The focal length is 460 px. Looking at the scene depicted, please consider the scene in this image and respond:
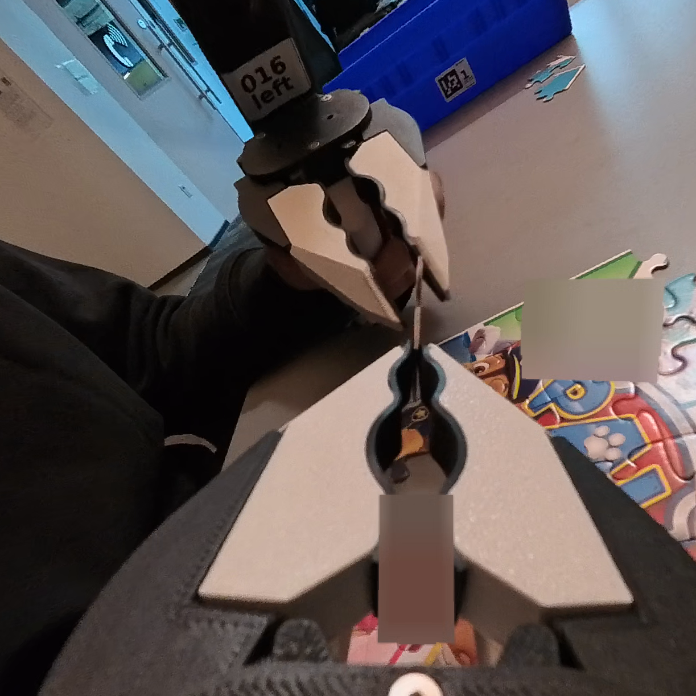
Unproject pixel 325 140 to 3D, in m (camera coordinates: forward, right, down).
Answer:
(0.237, -0.007, -0.099)

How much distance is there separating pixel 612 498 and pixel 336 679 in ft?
0.176

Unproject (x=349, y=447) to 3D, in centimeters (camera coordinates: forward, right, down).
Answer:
(9.0, 0.1, 2.0)

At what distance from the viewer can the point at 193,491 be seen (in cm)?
37.9

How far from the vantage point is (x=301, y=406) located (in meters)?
0.330

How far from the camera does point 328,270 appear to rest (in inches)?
7.64

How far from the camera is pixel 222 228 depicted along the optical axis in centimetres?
480.7

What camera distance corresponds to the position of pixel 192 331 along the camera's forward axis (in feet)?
1.391

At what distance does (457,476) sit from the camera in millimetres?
90

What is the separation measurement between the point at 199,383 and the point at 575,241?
334 mm

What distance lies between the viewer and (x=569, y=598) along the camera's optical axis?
0.057 m

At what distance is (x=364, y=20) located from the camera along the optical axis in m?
3.822

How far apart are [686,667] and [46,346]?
420 mm

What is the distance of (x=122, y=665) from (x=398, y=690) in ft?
0.114

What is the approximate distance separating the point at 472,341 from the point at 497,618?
0.208 meters

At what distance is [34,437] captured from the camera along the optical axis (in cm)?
33.5

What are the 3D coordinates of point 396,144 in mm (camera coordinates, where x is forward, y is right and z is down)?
(219, 26, -92)
